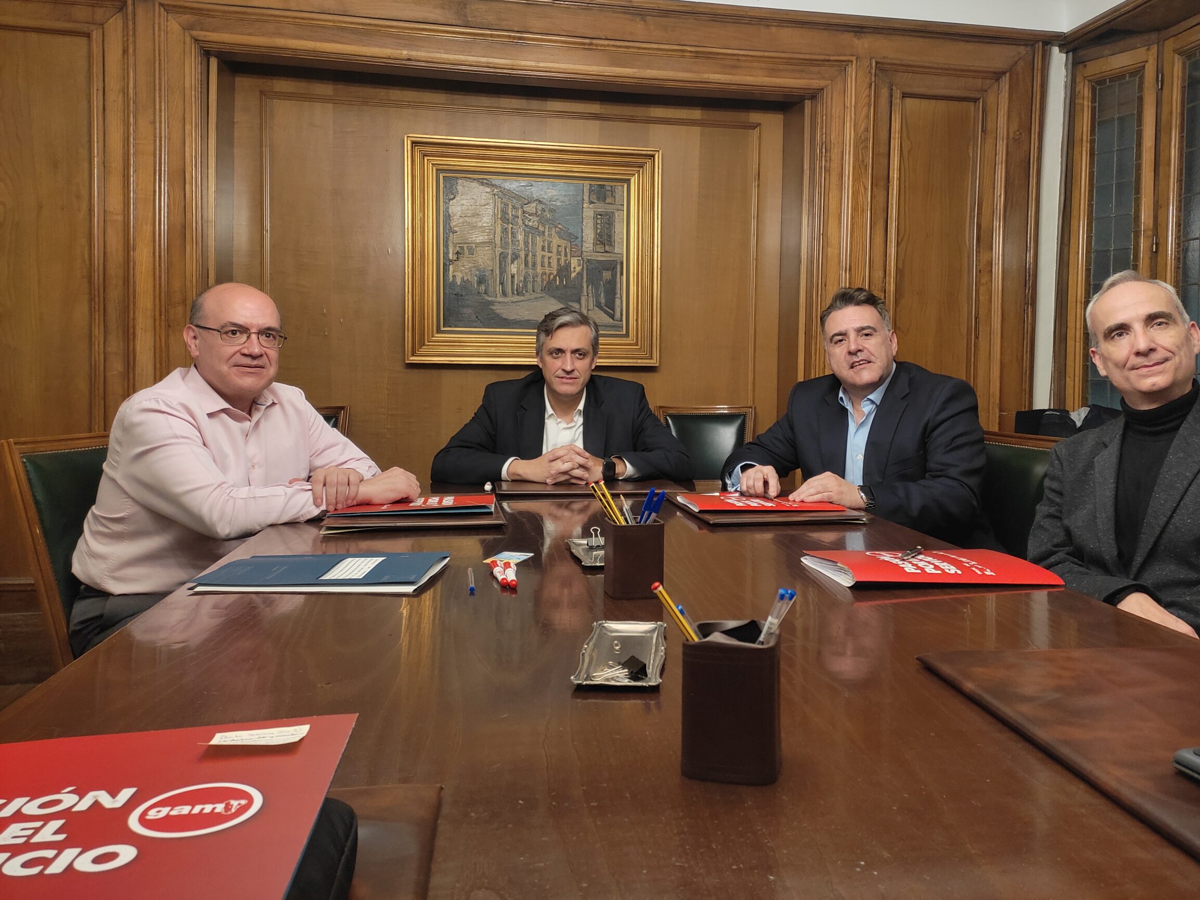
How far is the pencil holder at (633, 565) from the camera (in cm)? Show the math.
Opposite edges: (633, 523), (633, 599)
Actual span ≈ 10.2 cm
Span in pixels = 599 − 523 = 76 px
Focal length ≈ 1000 px
Distance from the camera = focal length × actual span ÷ span in pixels = 1000 × 10.2 ÷ 76 = 134.2 cm
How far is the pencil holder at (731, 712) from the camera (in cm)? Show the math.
Opposite edges: (731, 620), (730, 783)
Actual span ≈ 12.6 cm
Span in pixels = √((731 − 730)² + (783 − 620)²) = 163 px
Distance from the camera = focal length × actual span ÷ span in pixels = 1000 × 12.6 ÷ 163 = 77.3 cm
